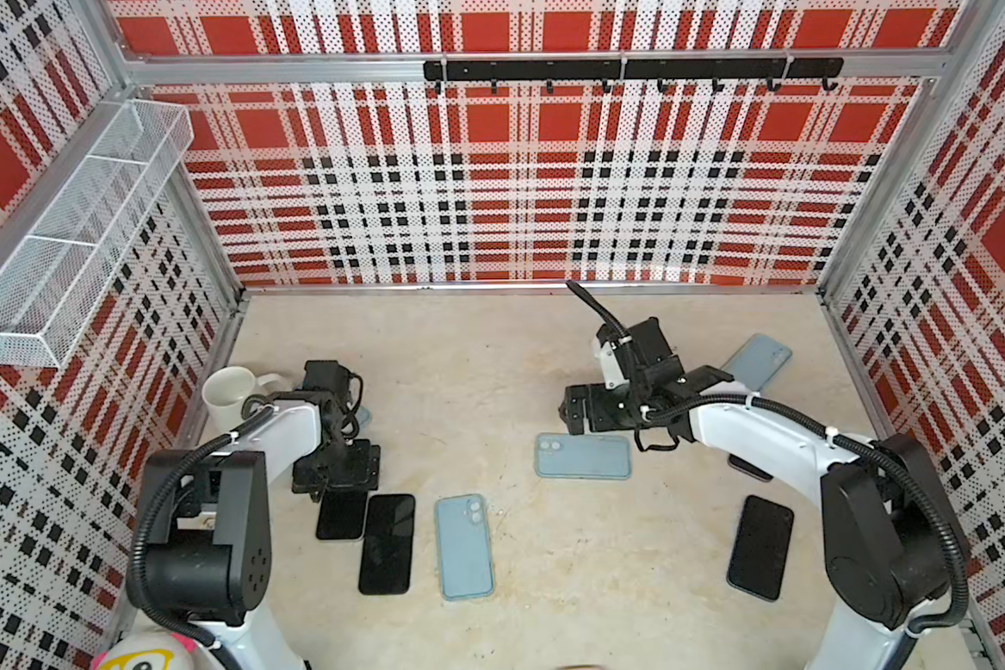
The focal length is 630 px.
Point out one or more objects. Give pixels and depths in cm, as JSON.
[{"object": "white wire basket", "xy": [29, 312], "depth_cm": 69.5}, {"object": "black hook rail", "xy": [770, 71], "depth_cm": 89.9}, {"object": "black phone", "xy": [751, 560], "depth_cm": 90.4}]
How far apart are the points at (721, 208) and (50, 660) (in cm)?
121.6
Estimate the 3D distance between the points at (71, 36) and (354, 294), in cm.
60.6
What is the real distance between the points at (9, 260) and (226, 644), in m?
0.476
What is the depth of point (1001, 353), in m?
0.852
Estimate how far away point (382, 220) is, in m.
1.170
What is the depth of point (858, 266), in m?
1.177
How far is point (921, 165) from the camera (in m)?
1.008
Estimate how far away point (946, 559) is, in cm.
44.0
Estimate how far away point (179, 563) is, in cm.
48.6
